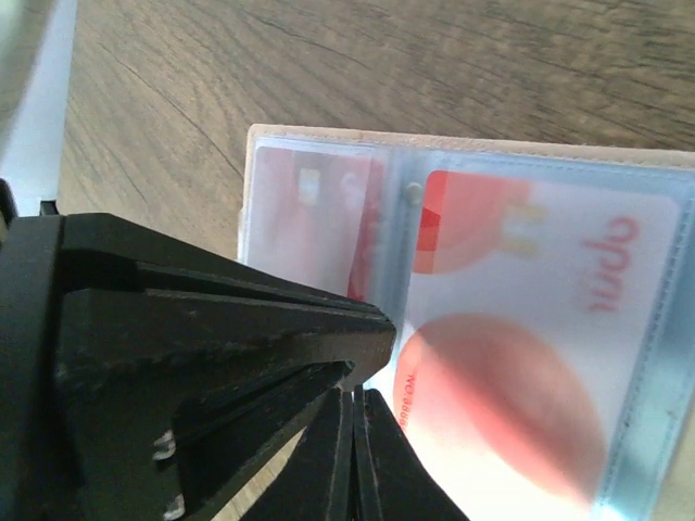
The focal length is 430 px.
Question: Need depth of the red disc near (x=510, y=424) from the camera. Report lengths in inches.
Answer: 3.9 in or so.

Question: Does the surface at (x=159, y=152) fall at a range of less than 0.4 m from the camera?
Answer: Yep

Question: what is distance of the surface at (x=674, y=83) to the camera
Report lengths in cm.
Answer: Its depth is about 8.0 cm.

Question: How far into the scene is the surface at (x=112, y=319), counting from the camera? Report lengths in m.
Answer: I'd estimate 0.065 m.

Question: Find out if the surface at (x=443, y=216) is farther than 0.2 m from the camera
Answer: Nope

